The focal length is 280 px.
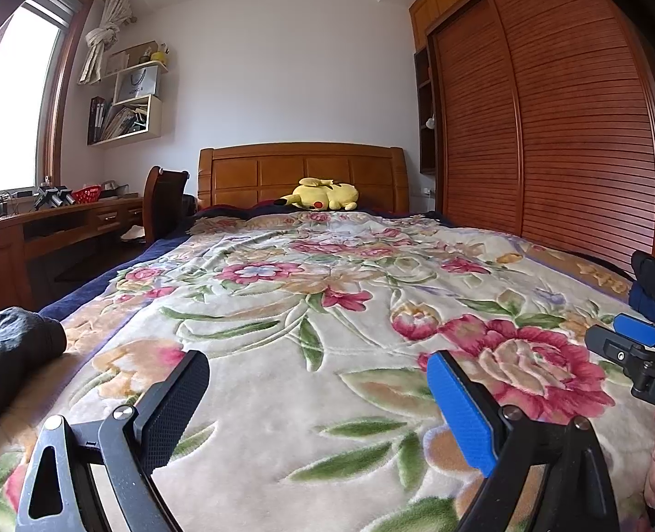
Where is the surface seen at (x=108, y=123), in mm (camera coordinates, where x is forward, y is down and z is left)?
(1304, -999, 1474)

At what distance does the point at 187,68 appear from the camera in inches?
58.55

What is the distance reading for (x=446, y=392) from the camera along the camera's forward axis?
91mm

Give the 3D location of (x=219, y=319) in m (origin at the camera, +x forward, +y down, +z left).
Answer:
(0.388, 0.078, 0.158)

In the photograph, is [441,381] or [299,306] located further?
[299,306]

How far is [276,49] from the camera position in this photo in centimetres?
157.8

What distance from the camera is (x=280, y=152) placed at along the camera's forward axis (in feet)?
5.649

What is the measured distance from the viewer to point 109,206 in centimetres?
121.0

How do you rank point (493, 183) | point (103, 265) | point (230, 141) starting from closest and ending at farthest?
point (103, 265), point (493, 183), point (230, 141)

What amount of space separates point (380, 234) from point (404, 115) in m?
1.223

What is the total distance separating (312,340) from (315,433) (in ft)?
0.498

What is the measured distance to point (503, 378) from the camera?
24.7 cm

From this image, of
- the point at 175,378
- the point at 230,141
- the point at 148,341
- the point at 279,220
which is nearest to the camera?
the point at 175,378

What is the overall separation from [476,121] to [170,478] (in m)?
1.660

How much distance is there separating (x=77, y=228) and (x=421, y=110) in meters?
2.303

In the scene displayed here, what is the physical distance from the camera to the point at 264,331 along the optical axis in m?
0.360

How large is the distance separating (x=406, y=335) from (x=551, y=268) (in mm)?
555

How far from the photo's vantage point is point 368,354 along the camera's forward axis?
0.307 meters

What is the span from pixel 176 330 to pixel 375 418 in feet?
0.948

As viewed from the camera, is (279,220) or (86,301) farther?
(279,220)

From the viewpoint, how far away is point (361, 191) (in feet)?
5.988

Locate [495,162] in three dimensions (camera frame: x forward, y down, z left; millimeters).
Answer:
(1118, -504, -805)

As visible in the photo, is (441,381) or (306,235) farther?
(306,235)
